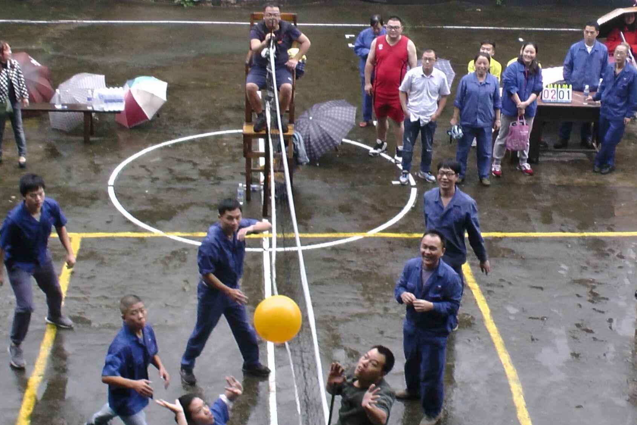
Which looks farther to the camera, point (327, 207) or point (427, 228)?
point (327, 207)

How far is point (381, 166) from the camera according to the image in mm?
14099

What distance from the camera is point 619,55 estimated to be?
1332 centimetres

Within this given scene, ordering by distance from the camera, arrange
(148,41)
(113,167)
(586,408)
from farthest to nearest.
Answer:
(148,41) > (113,167) > (586,408)

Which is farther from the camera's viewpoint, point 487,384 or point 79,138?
point 79,138

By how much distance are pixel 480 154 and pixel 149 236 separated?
14.5 ft

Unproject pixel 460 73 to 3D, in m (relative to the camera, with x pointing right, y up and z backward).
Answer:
(2.51, 2.45, -18.18)

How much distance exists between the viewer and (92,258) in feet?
37.0

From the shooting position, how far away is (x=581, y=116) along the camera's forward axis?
14476 millimetres

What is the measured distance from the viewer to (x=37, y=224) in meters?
8.95

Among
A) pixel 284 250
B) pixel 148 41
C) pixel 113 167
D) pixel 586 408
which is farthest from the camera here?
pixel 148 41

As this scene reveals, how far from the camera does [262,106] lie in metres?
12.8

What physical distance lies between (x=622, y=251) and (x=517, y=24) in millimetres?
11195

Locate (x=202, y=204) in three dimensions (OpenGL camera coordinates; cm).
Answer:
(-143, 9, -1271)

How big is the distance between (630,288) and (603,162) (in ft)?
11.4

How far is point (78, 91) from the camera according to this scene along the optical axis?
14847 millimetres

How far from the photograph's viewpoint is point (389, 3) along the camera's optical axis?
23.5 metres

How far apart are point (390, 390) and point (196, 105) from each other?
9981mm

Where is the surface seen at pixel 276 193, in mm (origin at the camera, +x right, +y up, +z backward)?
(-532, 241, -13003)

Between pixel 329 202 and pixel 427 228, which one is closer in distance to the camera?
pixel 427 228

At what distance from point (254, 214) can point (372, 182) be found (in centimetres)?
192

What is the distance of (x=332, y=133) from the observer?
43.7ft

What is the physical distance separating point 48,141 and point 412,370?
7.78 m
